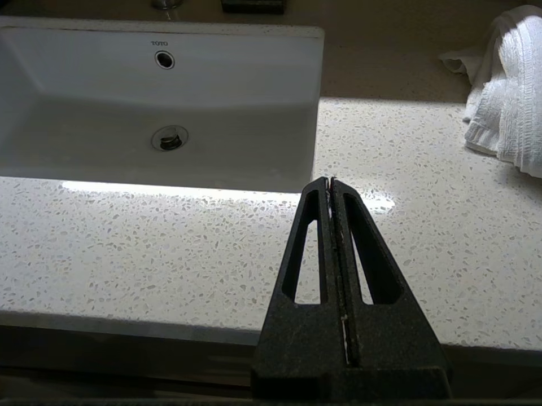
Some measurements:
viewer distance to the spot at pixel (541, 323) (inches): 8.2
3D dist the spot at pixel (12, 181) to the spot at pixel (471, 268) (inches): 14.9
the spot at pixel (12, 181) depth estimate (inches): 13.1
lens-to-spot at pixel (522, 117) distance (inches): 9.9
the spot at pixel (471, 268) distance from viewpoint (inches): 9.3
depth reading for the spot at pixel (273, 182) (inches): 19.5
